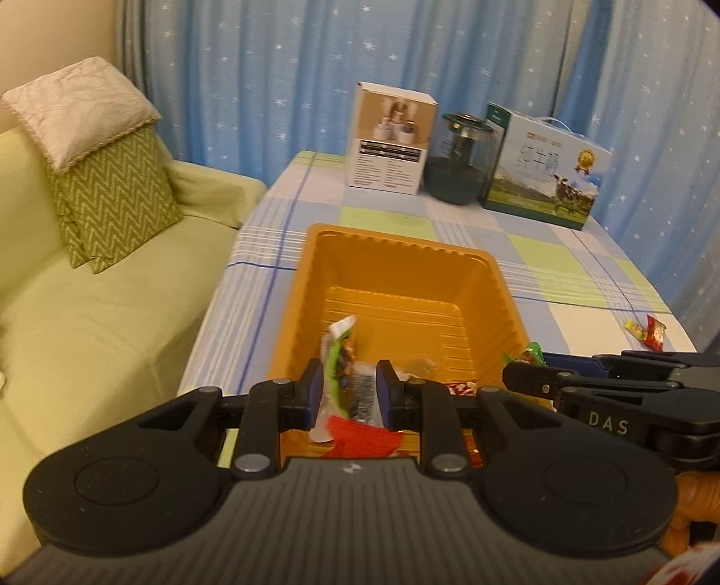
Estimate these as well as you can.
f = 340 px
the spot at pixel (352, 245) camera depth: 36.1 centimetres.
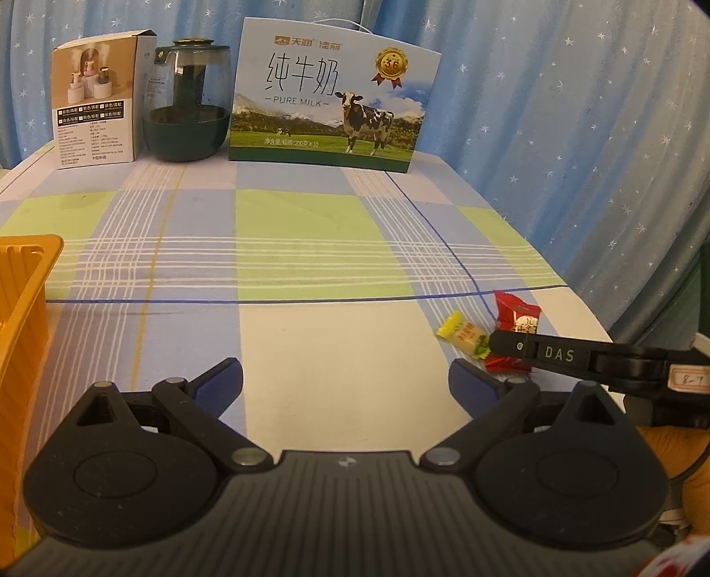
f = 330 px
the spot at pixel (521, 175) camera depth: 67.6 centimetres.
